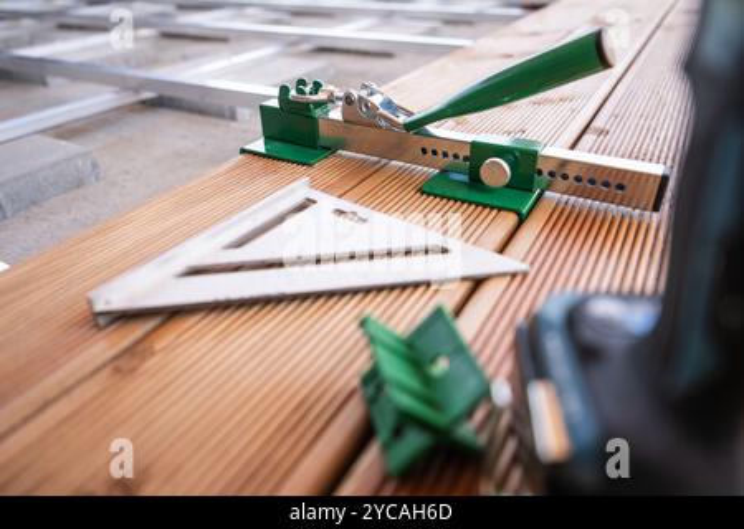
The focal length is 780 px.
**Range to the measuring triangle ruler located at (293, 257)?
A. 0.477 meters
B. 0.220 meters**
A.

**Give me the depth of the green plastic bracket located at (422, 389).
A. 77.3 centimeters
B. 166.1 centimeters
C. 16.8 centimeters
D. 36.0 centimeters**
D.

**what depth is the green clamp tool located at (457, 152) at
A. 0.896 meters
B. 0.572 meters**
B.

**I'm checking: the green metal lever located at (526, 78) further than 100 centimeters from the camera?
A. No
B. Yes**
A.

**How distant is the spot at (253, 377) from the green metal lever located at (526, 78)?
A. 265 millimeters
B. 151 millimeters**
A.

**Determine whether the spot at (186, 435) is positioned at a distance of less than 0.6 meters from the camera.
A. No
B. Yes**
B.

